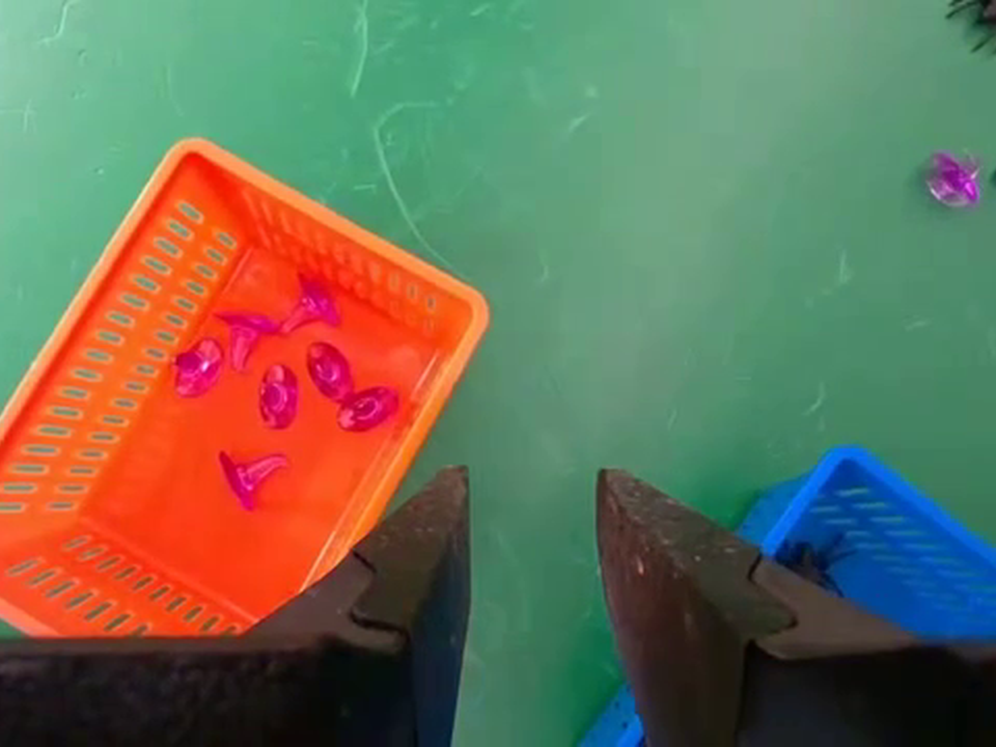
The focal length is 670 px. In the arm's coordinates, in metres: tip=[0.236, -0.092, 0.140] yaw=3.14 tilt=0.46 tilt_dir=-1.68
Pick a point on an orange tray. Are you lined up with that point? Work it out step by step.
Orange tray: pixel (92, 538)
Spot straight below the gripper: (483, 472)
Offset right in the image ≈ -0.143 m
Offset up in the image ≈ -0.023 m
Image right, in the arm's axes = (cos(yaw), sin(yaw)) = (cos(3.14), sin(3.14)) = (-1.000, 0.002)
Image up, in the arm's axes = (-sin(yaw), cos(yaw)) = (-0.002, -1.000)
Move = offset right · image right + offset up · image up = -0.143 · (-1.000, 0.002) + (-0.023) · (-0.002, -1.000) = (0.143, 0.023) m
Target = tip + move = (0.236, -0.092) + (0.143, 0.023) = (0.379, -0.069) m
Distance to move = √(0.143² + 0.023²) = 0.145 m
Lined up (within 0.02 m)? 0.145 ≥ 0.02, so no
